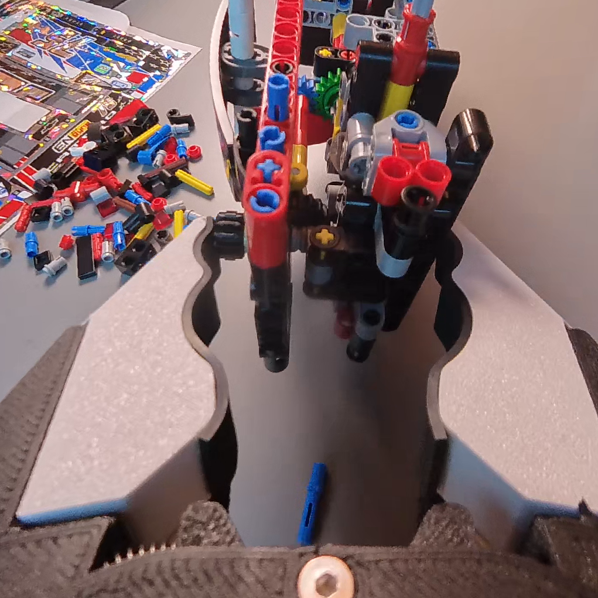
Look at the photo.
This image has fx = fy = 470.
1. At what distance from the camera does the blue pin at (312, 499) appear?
I'd estimate 157 millimetres.
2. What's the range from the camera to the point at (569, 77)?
I'd estimate 246 millimetres.
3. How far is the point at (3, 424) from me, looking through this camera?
Maybe 77 millimetres.
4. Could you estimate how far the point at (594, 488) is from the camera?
Depth: 63 millimetres.
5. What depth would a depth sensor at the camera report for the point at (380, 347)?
About 186 millimetres from the camera.
